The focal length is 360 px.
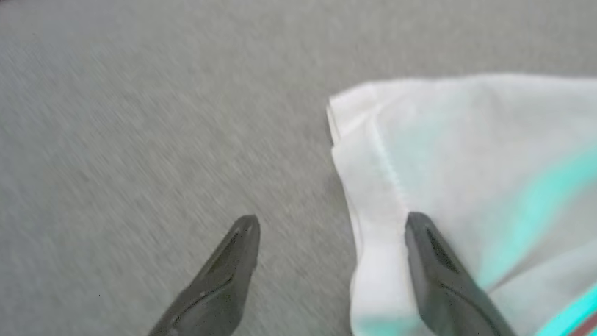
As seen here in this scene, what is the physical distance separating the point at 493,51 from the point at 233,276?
15.0cm

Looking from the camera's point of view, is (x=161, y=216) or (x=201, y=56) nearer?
(x=161, y=216)

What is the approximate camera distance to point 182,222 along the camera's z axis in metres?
0.13

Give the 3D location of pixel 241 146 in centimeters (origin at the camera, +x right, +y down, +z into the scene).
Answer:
(-2.2, -0.8, 14.4)

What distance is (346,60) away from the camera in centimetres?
16.7

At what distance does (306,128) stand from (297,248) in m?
0.05

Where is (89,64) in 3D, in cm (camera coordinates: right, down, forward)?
(-10.7, -5.3, 19.7)

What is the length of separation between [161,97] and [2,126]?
0.08 metres

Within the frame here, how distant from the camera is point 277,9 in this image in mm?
203

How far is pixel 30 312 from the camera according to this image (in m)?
0.12

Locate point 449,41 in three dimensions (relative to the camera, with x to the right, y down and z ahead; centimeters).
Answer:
(7.0, -5.9, 16.8)

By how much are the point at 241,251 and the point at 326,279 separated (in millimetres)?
31

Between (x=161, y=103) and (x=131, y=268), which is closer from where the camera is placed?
(x=131, y=268)

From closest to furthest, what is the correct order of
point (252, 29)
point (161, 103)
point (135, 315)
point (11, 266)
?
point (135, 315), point (11, 266), point (161, 103), point (252, 29)

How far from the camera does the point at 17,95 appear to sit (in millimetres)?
193

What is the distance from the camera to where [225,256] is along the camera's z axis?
8.9cm

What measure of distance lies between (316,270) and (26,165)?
135mm

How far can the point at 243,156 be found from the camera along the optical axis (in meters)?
0.14

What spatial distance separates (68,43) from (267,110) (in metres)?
0.14

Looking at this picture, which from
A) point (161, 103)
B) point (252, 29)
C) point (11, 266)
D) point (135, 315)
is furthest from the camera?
point (252, 29)

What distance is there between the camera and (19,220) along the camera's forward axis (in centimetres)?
14.4

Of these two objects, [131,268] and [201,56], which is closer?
[131,268]

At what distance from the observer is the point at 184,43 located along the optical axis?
0.19 metres
